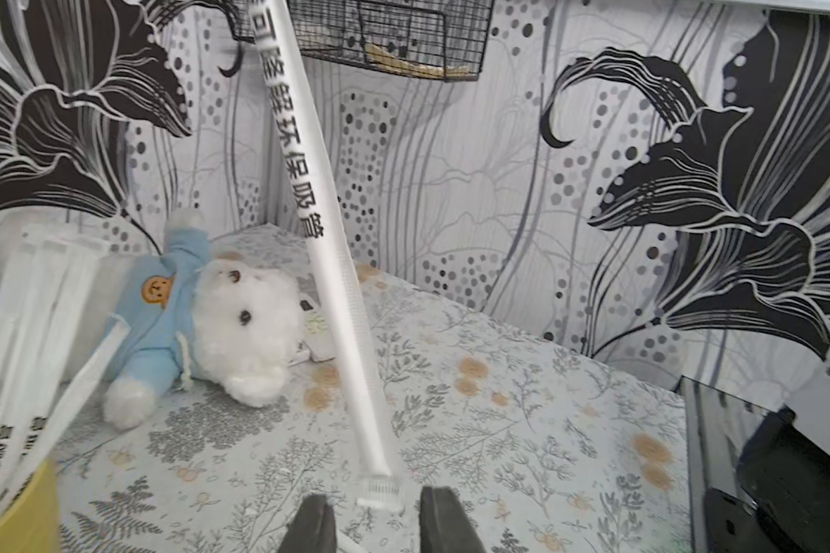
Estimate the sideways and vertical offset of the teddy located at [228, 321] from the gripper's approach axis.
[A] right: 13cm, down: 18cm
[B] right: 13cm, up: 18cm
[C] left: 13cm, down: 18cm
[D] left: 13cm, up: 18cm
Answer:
C
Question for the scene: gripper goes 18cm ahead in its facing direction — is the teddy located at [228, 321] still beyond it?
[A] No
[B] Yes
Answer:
B
